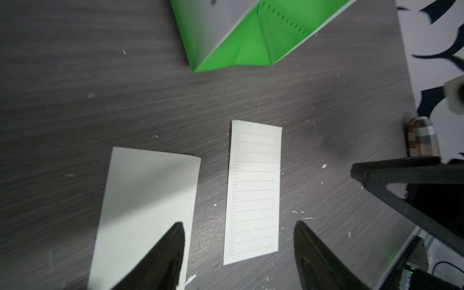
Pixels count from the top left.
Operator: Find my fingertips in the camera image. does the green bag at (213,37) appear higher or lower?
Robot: higher
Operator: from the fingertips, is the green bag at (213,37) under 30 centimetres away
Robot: yes
